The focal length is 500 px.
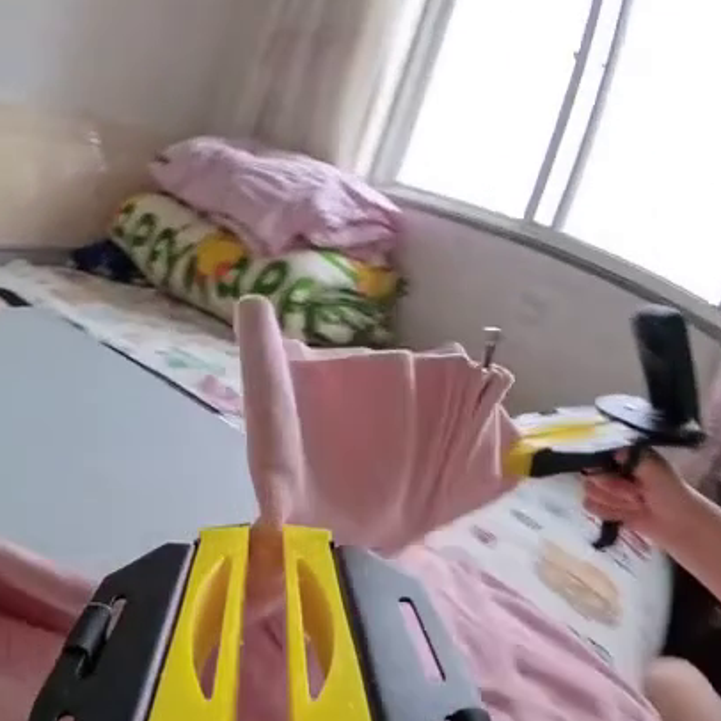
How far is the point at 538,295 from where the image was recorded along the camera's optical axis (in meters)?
1.871

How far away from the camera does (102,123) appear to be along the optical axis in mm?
2136

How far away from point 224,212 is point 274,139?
832 mm

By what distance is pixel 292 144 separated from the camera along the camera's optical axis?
236.2 centimetres

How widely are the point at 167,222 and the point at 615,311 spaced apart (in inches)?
66.52

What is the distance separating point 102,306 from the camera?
152.7 cm

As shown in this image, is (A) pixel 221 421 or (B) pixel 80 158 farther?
(B) pixel 80 158

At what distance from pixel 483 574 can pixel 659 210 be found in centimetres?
182.2

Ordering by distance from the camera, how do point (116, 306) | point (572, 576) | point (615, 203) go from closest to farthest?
point (572, 576), point (116, 306), point (615, 203)

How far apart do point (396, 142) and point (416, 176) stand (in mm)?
190

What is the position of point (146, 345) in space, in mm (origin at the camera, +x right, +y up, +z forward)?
(-550, 60, 1245)

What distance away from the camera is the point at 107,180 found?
7.336 feet

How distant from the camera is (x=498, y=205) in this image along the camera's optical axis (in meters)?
2.245

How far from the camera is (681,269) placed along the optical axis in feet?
6.050

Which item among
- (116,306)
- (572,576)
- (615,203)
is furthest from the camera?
(615,203)

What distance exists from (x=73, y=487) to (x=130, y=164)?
224.4 cm

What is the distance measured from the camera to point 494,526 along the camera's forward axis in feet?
3.063

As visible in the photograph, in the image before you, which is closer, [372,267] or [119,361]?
[119,361]

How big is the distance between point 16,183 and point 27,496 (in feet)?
6.544

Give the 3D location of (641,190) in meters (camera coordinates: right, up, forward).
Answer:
(1.136, 0.745, 1.898)

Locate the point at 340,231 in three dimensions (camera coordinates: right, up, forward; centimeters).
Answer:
(-6.1, 45.9, 180.4)

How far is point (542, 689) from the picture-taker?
19.28 inches

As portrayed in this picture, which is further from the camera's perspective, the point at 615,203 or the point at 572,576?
the point at 615,203
